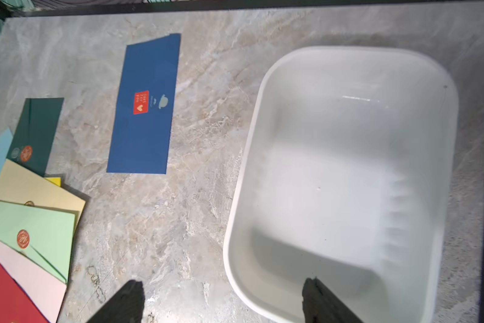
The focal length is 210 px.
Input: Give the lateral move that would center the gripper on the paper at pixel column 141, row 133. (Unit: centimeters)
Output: 12.3 centimeters to the left
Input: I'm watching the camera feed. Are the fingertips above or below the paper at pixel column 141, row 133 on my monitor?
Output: Below
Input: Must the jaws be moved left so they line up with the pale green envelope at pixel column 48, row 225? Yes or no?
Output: Yes
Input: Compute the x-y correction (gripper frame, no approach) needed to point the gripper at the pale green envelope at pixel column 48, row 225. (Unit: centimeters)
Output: 28.4 centimeters to the left, then 13.4 centimeters down
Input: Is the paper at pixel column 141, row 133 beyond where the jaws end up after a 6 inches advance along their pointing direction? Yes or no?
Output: Yes
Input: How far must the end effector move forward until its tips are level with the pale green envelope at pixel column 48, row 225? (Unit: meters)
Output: 0.201 meters
